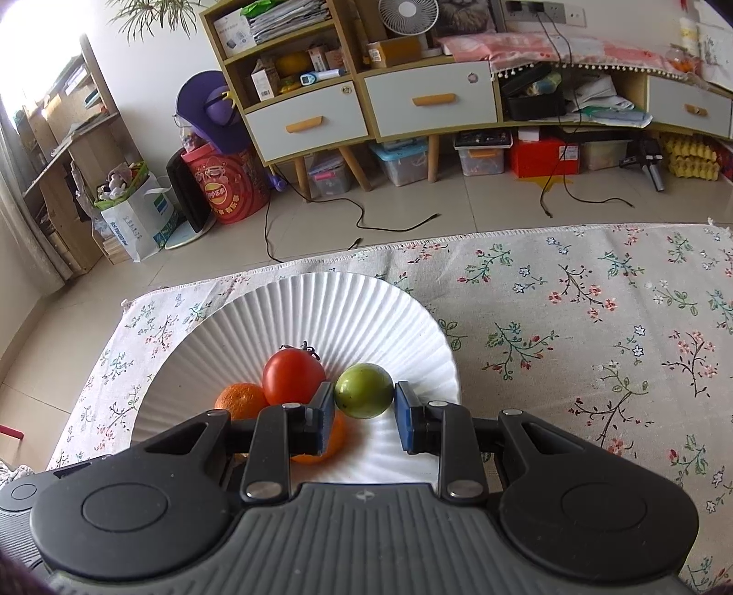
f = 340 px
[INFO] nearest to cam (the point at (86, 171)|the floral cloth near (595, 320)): the floral cloth near (595, 320)
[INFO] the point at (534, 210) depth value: 32.5 in
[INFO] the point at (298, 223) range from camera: 42.7 in
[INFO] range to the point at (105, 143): 45.3 in
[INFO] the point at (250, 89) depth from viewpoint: 34.9 in
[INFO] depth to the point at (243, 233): 45.5 in
